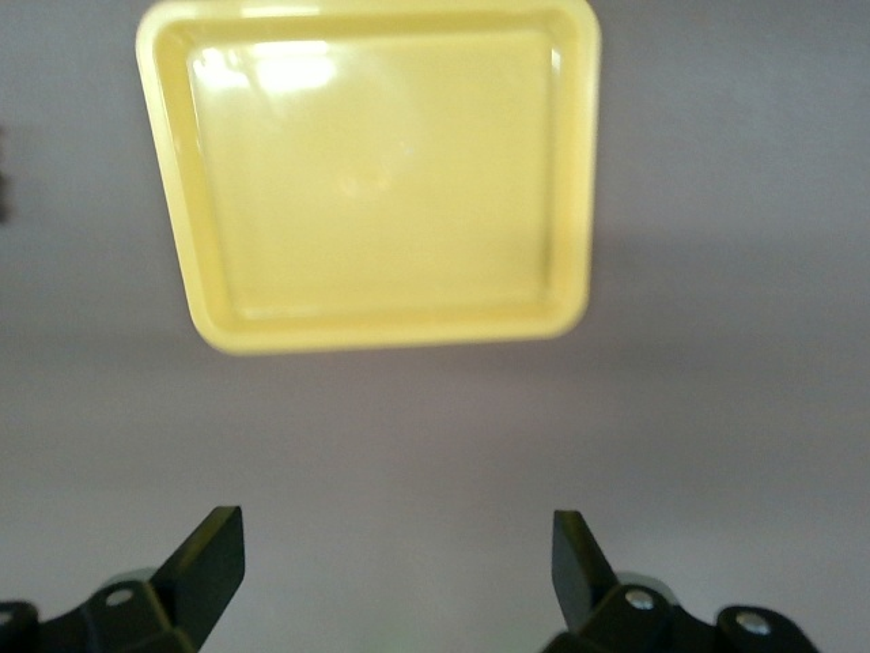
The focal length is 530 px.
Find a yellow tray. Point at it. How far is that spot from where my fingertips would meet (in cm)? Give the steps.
Where the fingertips would meet: at (403, 520), depth ≈ 16.4 cm
Yellow tray: at (375, 162), depth ≈ 42.9 cm
Forward = object depth - fingertip depth = 42.9 - 16.4 = 26.5 cm
Right of the fingertips ≈ -4.0 cm
Down from the fingertips ≈ -19.5 cm
Total distance = sqrt(forward^2 + right^2 + down^2) = sqrt(26.5^2 + (-4.0)^2 + (-19.5)^2) = 33.1 cm
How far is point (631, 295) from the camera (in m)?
0.47
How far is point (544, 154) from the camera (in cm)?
43.1
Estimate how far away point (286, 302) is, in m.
0.47
